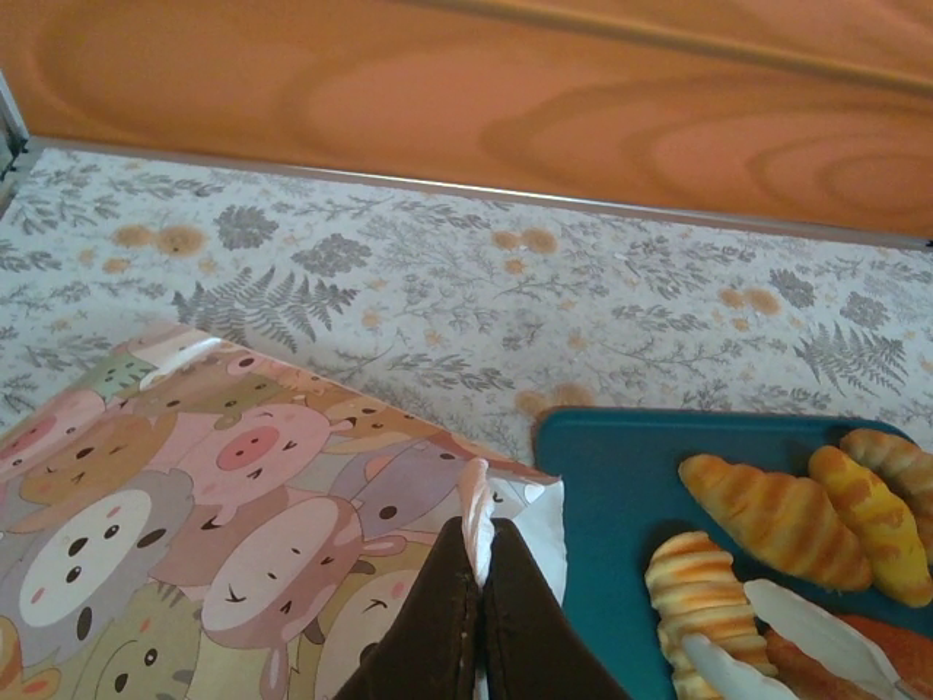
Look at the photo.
Operator: If the robot picked up the teal tray @ <617, 458>, which horizontal direction would it need to carry it to reach the croissant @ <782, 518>?
Robot: right
Operator: Is the croissant narrow enough to fit between the fingers when they open to 9 cm?
Robot: yes
